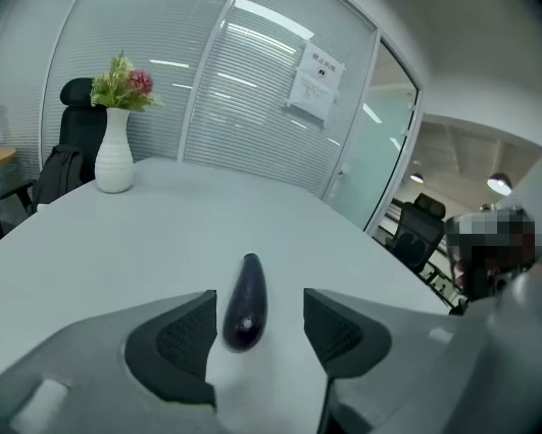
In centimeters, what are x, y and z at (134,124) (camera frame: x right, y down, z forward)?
(-76.4, -52.5, 60.4)

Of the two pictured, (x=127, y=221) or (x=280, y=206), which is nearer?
(x=127, y=221)

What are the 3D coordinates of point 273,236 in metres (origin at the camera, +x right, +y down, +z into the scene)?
(0.005, 0.047, 0.368)

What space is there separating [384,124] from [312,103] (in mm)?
997

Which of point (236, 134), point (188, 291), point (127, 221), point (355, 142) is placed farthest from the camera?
point (355, 142)

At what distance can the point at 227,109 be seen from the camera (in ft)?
2.49

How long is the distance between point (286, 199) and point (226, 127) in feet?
1.85

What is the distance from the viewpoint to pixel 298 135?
0.96 metres

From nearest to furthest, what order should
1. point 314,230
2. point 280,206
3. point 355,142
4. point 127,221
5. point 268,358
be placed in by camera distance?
1. point 268,358
2. point 127,221
3. point 314,230
4. point 280,206
5. point 355,142

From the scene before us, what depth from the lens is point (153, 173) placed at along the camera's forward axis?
0.49 m

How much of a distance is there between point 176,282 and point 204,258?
6.3cm

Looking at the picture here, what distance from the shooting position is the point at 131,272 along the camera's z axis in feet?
0.51

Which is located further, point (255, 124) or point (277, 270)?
point (255, 124)

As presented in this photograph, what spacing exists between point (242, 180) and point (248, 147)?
0.883 feet

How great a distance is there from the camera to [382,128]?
50.05 inches

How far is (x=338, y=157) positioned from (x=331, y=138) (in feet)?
0.57

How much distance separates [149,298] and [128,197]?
30.1 cm

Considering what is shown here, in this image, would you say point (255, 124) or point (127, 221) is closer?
point (127, 221)

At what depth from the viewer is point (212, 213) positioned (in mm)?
370

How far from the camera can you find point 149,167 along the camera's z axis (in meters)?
0.54

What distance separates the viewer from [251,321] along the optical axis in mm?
132

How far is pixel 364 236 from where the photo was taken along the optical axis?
587mm

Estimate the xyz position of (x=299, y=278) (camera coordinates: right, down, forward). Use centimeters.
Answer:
(5.2, 11.0, 26.3)
